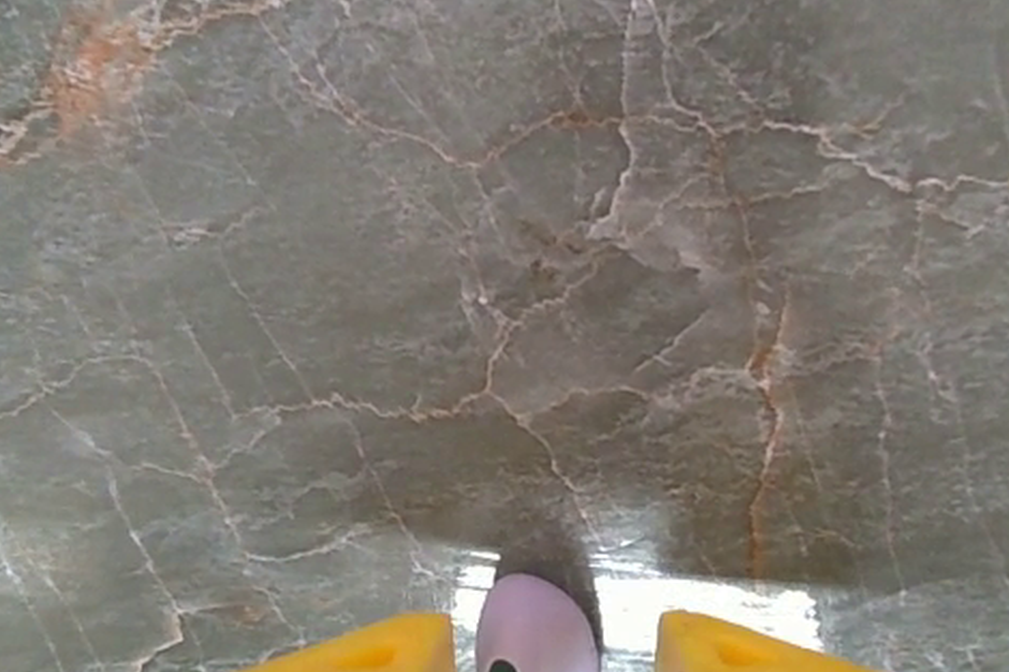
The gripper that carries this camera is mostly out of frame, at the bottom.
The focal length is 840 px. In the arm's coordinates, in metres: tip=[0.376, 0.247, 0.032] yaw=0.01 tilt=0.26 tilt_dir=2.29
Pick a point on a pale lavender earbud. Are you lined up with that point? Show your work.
Pale lavender earbud: at (535, 640)
Spot straight below the gripper: (559, 632)
Gap right in the picture ≈ -0.002 m
Gap up in the picture ≈ -0.001 m
Picture right, in the arm's axes = (cos(yaw), sin(yaw)) = (cos(0.01), sin(0.01)) = (1.000, 0.010)
Picture up, in the arm's axes = (-sin(yaw), cos(yaw)) = (-0.010, 1.000)
Move = gap right × picture right + gap up × picture up = -0.002 × (1.000, 0.010) + (-0.001) × (-0.010, 1.000) = (-0.002, -0.001) m
Goal = tip + move = (0.376, 0.247) + (-0.002, -0.001) = (0.374, 0.246) m
Length of the move = √((-0.002)² + (-0.001)²) = 0.002 m
Lined up (within 0.02 m)? 0.002 < 0.02, so yes
